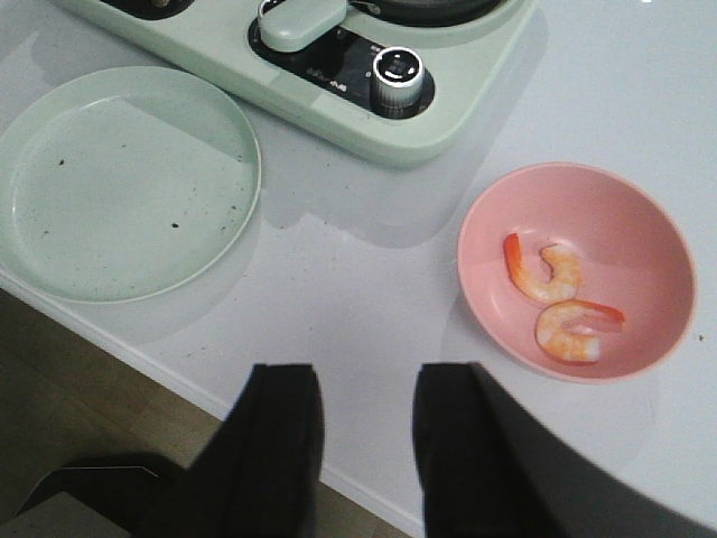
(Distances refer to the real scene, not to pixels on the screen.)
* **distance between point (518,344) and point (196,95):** 0.288 meters.
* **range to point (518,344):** 0.343 meters.
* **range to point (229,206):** 0.384 meters.
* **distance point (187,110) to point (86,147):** 0.076 meters.
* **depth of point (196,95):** 0.411 meters.
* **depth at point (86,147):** 0.403 meters.
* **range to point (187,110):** 0.415 meters.
